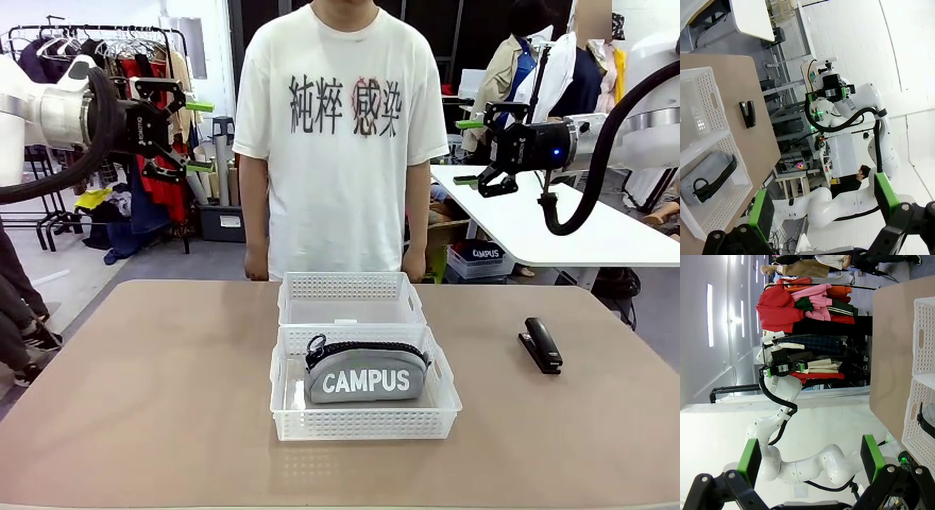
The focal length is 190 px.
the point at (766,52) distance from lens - 354 centimetres.
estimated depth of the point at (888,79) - 376 centimetres.
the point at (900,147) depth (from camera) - 413 centimetres.
